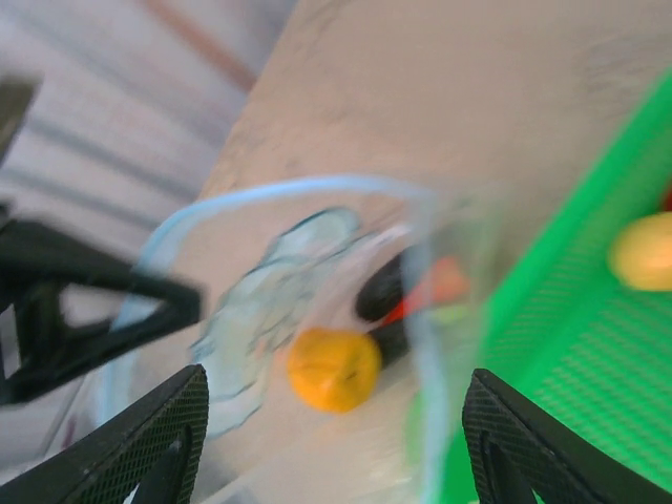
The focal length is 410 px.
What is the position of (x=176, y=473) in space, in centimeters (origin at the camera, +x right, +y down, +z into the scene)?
(-3.2, 4.5, 8.3)

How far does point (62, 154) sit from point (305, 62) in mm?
366

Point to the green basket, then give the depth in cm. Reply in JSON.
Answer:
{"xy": [566, 358], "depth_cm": 32.9}

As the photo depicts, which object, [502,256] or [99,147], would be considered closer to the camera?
[502,256]

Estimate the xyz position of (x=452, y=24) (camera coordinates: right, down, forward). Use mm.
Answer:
(139, -264, 482)

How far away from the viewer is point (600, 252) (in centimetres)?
30.5

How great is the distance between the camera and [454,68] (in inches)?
18.25

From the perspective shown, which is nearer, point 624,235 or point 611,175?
point 611,175

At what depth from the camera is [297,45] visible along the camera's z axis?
0.627m

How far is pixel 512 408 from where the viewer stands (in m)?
0.075

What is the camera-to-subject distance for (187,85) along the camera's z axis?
65.4 cm

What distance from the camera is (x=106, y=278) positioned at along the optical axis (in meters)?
0.161

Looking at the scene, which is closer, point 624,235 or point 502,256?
point 624,235

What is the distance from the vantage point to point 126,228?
26.58 inches

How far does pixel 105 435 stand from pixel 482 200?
39.3cm

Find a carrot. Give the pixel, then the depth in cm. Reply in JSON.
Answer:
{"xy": [442, 280], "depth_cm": 40.4}

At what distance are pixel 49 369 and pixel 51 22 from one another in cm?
53.3

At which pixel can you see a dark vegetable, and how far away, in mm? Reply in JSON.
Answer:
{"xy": [379, 292], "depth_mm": 338}

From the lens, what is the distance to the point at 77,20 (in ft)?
1.718

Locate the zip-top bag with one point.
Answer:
[251,316]

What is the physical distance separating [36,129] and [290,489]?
547 millimetres
